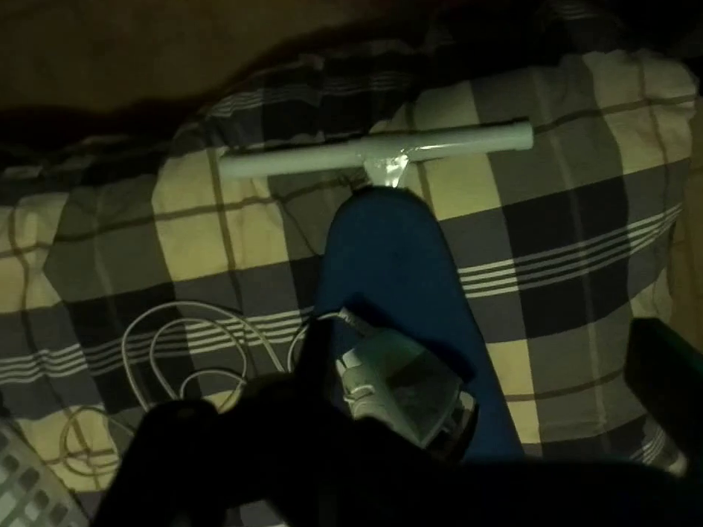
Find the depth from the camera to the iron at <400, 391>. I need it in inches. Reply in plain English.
18.8 inches from the camera.
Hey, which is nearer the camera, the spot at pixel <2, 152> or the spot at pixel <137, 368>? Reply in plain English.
That's the spot at pixel <137, 368>.
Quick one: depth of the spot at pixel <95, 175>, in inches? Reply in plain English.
Looks like 27.8 inches.
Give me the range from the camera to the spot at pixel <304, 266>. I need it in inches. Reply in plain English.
The depth is 24.4 inches.
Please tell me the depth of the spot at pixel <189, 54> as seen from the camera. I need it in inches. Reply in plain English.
Close to 47.9 inches.
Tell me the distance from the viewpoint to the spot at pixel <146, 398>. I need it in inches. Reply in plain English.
Around 27.8 inches.
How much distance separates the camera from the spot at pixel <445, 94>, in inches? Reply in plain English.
It's about 24.5 inches away.
